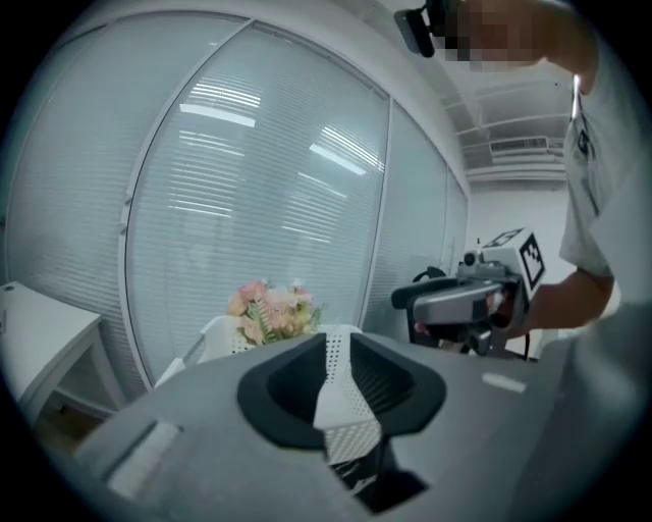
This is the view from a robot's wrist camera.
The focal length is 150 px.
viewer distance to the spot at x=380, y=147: 78.0 centimeters
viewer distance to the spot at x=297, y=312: 24.4 centimeters
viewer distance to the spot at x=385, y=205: 84.3 centimeters
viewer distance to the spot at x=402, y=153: 88.7 centimeters
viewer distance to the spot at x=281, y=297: 23.5 centimeters
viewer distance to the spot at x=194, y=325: 42.8 centimeters
